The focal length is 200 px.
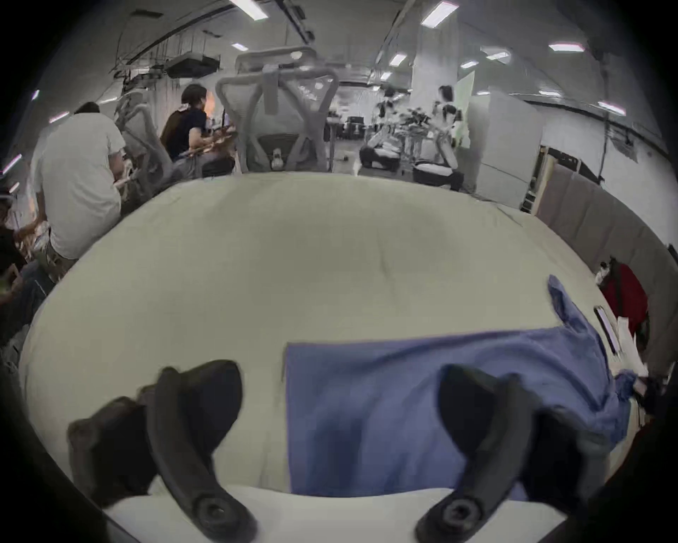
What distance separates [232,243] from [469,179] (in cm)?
327.8

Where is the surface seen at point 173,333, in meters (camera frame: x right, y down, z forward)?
(-0.197, 0.073, 0.178)

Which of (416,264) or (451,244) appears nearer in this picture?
(416,264)

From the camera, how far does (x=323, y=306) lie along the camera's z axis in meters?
0.23

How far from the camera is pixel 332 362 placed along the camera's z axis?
0.18m

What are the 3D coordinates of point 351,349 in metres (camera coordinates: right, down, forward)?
(0.011, 0.076, 0.189)

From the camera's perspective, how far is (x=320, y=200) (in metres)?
0.49

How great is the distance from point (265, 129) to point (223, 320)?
87.5 centimetres

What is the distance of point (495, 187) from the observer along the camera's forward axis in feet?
7.21

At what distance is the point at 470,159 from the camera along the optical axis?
2.33 metres

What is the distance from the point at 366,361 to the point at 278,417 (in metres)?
0.10

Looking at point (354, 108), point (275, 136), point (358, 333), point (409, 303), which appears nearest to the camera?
point (358, 333)

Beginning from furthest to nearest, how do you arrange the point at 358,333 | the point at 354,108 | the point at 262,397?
1. the point at 354,108
2. the point at 358,333
3. the point at 262,397

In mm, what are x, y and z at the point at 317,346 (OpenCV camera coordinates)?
(-22, 74, 190)

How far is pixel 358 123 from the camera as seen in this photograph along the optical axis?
517.5cm

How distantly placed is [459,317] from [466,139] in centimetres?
345.1

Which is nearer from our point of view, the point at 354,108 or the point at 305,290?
the point at 305,290

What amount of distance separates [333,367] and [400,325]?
0.304 ft

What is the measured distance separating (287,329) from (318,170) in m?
0.95

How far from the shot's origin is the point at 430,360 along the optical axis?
176mm

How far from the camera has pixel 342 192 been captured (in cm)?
55.2

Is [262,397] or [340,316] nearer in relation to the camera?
[262,397]

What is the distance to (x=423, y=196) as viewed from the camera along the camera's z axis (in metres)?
0.61
